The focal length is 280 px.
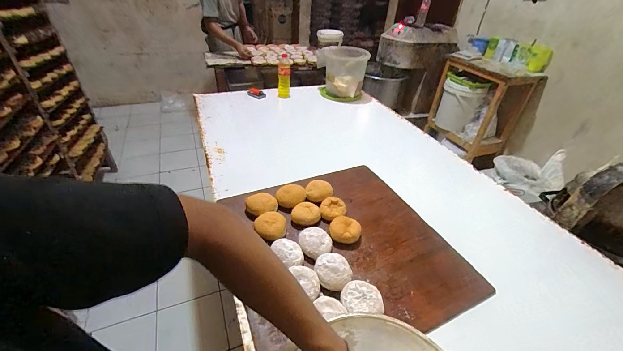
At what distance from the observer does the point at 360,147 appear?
172.4 cm

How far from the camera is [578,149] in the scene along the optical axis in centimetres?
183.0

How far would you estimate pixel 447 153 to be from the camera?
1.237 meters

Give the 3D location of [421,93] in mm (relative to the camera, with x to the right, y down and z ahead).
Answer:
(993, -739, 2507)

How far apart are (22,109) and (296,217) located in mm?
1210

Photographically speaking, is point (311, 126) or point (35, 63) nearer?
point (35, 63)

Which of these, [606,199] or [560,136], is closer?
[606,199]

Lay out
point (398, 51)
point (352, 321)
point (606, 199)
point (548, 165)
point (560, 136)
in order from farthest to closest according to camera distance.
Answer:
point (398, 51), point (560, 136), point (548, 165), point (606, 199), point (352, 321)

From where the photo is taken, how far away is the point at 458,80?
85.88 inches

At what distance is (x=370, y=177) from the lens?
101.9 centimetres

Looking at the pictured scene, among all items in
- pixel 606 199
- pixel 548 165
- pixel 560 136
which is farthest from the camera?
pixel 560 136

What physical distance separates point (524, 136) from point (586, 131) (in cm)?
37.1

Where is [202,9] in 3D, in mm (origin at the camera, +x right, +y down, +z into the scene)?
(-898, -1361, 2286)

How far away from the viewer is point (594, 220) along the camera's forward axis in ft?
2.709

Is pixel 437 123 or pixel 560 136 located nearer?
pixel 560 136

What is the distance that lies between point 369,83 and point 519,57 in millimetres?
1107

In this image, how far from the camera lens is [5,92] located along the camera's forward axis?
1012 mm

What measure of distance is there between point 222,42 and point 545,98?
8.040 feet

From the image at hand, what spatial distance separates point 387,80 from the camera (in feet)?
8.087

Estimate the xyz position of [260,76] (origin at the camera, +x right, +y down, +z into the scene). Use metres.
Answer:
(-0.439, -0.850, 2.388)

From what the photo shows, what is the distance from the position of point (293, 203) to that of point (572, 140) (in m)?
2.075

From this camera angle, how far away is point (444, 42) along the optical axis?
2.365m

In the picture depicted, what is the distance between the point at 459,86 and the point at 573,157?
88.6 cm
